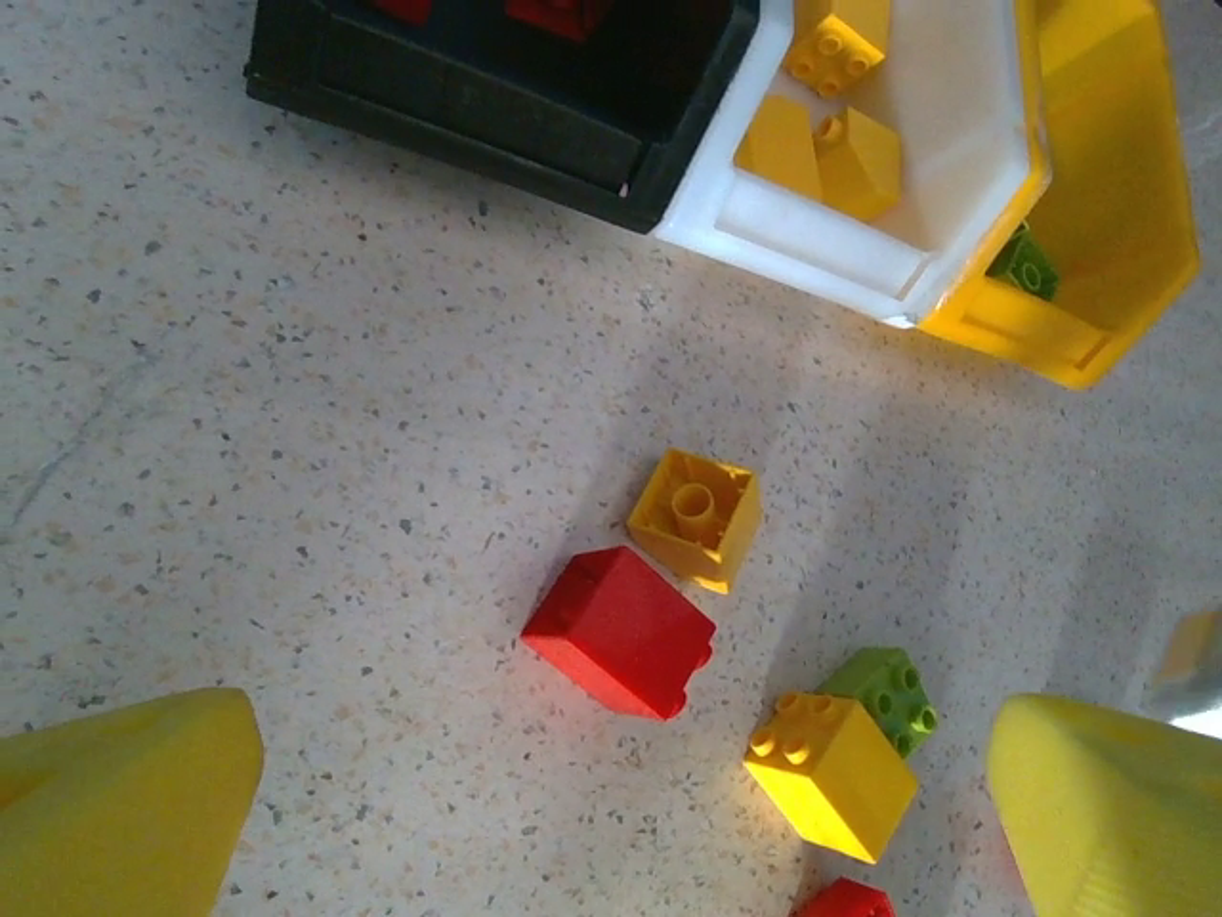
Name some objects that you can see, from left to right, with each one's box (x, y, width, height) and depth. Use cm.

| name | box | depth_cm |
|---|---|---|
| black plastic bin | [246, 0, 512, 231] | 21.3 |
| red toy block | [521, 546, 195, 174] | 19.9 |
| yellow toy block | [628, 449, 134, 145] | 23.1 |
| white plastic bin | [653, 0, 390, 327] | 28.5 |
| yellow toy block | [735, 96, 86, 105] | 26.3 |
| yellow toy block | [745, 693, 173, 171] | 22.5 |
| yellow toy block | [783, 0, 107, 97] | 30.1 |
| yellow toy block | [813, 107, 88, 115] | 28.4 |
| green toy block | [815, 648, 123, 110] | 26.1 |
| yellow plastic bin | [920, 0, 279, 388] | 34.2 |
| green toy block | [987, 224, 73, 78] | 35.0 |

